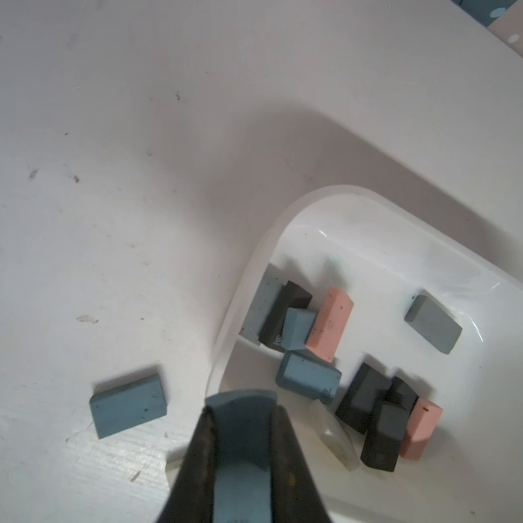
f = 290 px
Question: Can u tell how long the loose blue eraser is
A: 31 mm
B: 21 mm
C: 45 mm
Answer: C

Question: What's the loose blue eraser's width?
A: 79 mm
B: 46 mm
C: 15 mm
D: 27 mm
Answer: D

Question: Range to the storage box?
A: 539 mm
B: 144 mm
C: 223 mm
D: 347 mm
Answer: C

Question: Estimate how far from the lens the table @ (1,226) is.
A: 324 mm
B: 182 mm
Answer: B

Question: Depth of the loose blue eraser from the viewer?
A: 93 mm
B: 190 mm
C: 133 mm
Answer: B

